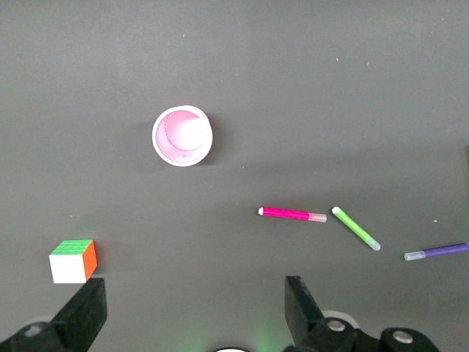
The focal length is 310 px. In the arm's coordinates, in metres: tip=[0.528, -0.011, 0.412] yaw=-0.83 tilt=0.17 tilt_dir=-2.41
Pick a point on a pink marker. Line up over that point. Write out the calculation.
Pink marker: at (271, 212)
Where the gripper would land: (210, 156)
Error right in the image ≈ 0.115 m
Error up in the image ≈ -0.110 m
Image right, in the arm's axes = (cos(yaw), sin(yaw)) = (cos(-0.83), sin(-0.83)) = (0.675, -0.738)
Image up, in the arm's axes = (-sin(yaw), cos(yaw)) = (0.738, 0.675)
Move = error right × image right + error up × image up = 0.115 × (0.675, -0.738) + (-0.110) × (0.738, 0.675) = (-0.004, -0.159) m
Target = tip + move = (0.528, -0.011) + (-0.004, -0.159) = (0.524, -0.170) m
Distance to move = √((-0.004)² + (-0.159)²) = 0.159 m
Already lined up (within 0.02 m)? 0.159 ≥ 0.02, so no
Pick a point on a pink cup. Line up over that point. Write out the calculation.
Pink cup: at (183, 131)
Where the gripper would land: (210, 156)
Error right in the image ≈ -0.048 m
Error up in the image ≈ 0.048 m
Image right, in the arm's axes = (cos(yaw), sin(yaw)) = (cos(-0.83), sin(-0.83)) = (0.675, -0.738)
Image up, in the arm's axes = (-sin(yaw), cos(yaw)) = (0.738, 0.675)
Move = error right × image right + error up × image up = -0.048 × (0.675, -0.738) + 0.048 × (0.738, 0.675) = (0.003, 0.068) m
Target = tip + move = (0.528, -0.011) + (0.003, 0.068) = (0.531, 0.057) m
Distance to move = √(0.003² + 0.068²) = 0.068 m
Already lined up (within 0.02 m)? 0.068 ≥ 0.02, so no
